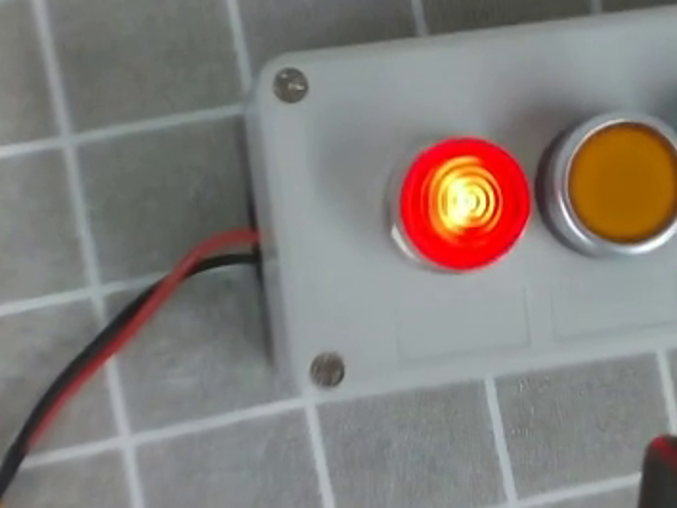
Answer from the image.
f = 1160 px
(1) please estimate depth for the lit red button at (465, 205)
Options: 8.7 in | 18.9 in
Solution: 8.7 in
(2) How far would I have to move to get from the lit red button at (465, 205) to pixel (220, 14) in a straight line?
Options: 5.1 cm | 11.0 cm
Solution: 11.0 cm
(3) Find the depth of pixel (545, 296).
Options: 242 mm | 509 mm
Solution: 242 mm
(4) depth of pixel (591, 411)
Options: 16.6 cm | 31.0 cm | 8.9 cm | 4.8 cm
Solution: 31.0 cm
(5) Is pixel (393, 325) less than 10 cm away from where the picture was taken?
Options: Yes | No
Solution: No
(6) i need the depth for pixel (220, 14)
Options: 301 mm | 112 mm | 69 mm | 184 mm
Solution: 301 mm
